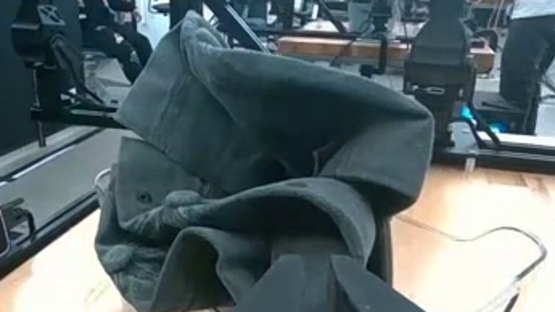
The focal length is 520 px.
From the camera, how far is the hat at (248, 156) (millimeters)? Roughly 278 millimeters
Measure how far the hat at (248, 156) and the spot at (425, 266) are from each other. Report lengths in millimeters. Roughly 283 millimeters
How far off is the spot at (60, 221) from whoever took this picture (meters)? Roughly 0.520 meters
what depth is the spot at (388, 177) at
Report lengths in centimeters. Roughly 21.7 centimeters
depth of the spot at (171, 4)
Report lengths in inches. Roughly 31.2 inches
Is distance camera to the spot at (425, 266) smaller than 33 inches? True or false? True
